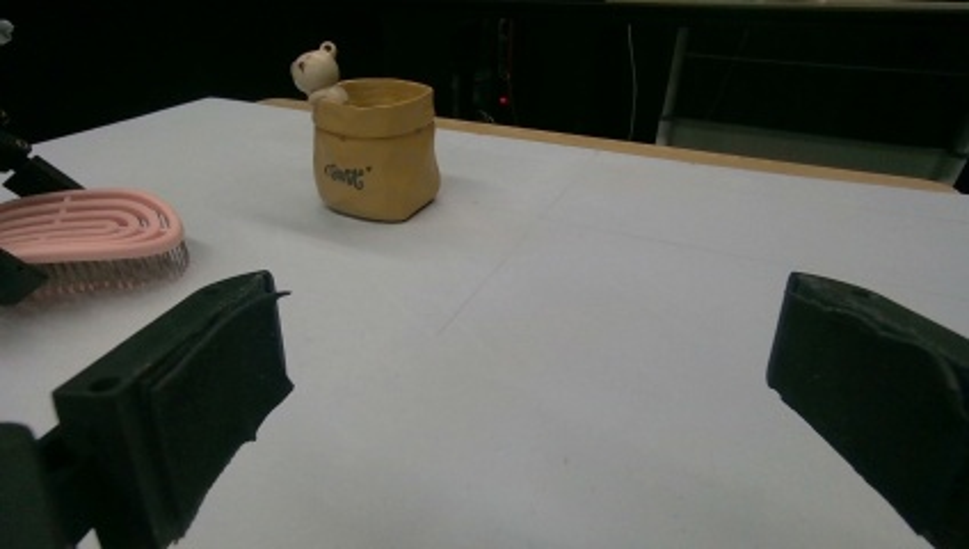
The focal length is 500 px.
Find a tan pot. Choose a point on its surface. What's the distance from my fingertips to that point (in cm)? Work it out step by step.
Where the fingertips would meet: pixel (522, 303), depth: about 11.2 cm
Tan pot: pixel (375, 161), depth: about 30.3 cm
Forward = object depth - fingertip depth = 30.3 - 11.2 = 19.1 cm
Right of the fingertips: about -7.4 cm
Down from the fingertips: about -7.5 cm
Straight-line distance = sqrt(forward^2 + right^2 + down^2) = sqrt(19.1^2 + (-7.4)^2 + (-7.5)^2) = 21.8 cm
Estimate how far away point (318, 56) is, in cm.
29.4
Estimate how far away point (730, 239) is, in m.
0.30
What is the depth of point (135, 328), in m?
0.24
